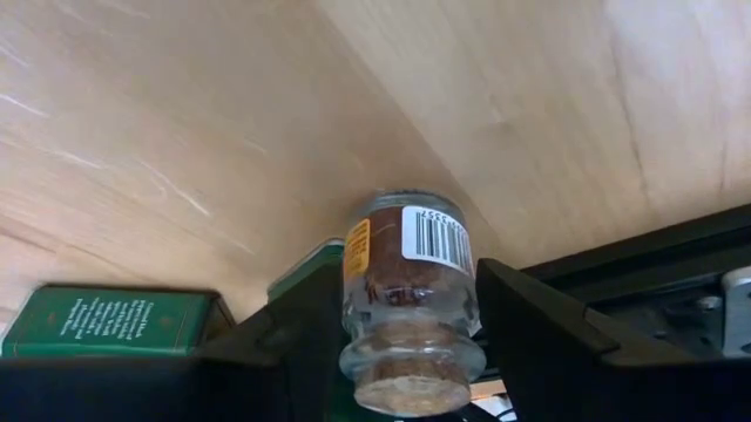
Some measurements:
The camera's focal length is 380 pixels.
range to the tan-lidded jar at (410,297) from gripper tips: 1.8 centimeters
